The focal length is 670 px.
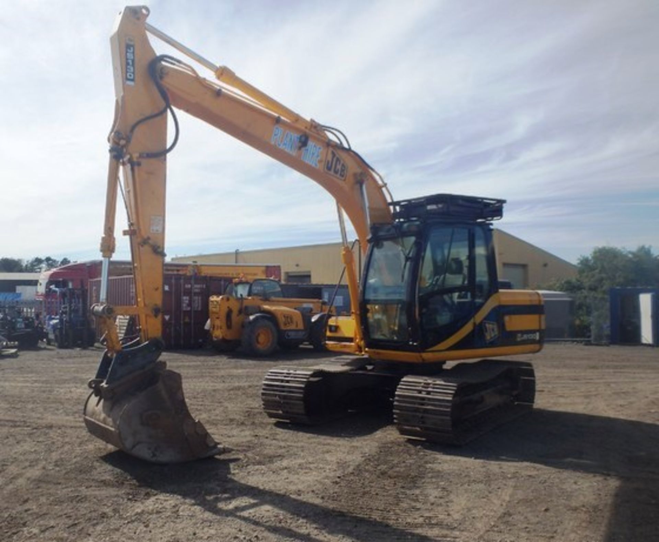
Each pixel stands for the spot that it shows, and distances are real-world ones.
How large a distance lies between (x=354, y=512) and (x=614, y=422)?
531 centimetres

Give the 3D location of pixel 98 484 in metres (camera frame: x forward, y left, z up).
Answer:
(6.21, 2.14, -1.98)

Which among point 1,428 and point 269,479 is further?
point 1,428

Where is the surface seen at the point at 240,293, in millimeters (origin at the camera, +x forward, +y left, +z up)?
(20203, 2703, -695)

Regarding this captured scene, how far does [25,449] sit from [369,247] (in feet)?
15.9

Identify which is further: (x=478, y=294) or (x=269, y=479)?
(x=478, y=294)

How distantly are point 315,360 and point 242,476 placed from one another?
10754 millimetres

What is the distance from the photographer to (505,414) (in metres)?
9.34

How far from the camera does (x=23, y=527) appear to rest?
516cm

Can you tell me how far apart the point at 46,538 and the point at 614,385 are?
10992mm

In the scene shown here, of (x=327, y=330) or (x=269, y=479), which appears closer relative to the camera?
(x=269, y=479)

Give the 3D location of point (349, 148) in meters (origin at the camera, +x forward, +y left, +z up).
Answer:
(9.38, -0.28, 1.72)

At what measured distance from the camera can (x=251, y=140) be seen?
855cm

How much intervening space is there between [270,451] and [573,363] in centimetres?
1178

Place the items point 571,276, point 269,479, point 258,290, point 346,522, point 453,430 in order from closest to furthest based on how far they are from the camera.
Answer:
point 346,522, point 269,479, point 453,430, point 258,290, point 571,276

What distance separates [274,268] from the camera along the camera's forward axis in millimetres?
31219

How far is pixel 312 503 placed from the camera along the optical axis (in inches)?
224

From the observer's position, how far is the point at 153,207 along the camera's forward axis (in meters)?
7.20

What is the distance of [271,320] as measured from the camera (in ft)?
62.6

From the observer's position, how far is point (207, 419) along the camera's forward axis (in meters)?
9.39

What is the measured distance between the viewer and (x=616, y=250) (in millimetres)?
38406

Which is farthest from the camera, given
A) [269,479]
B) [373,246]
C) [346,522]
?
[373,246]

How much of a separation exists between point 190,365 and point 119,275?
10.4 meters
